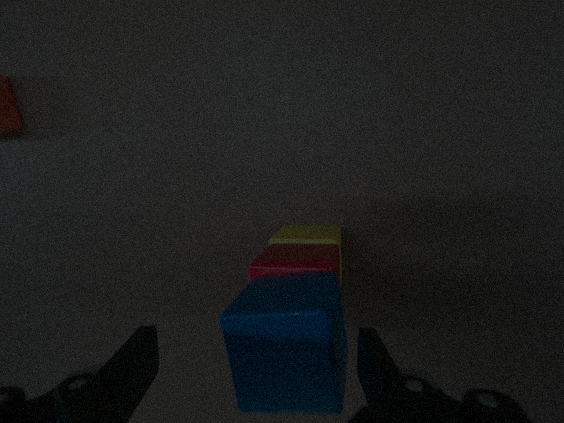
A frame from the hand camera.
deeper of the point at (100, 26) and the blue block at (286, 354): The point at (100, 26)
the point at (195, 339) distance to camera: 330 millimeters
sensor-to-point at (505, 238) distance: 256 millimeters
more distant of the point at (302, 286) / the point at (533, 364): The point at (533, 364)
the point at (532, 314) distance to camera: 261 millimeters
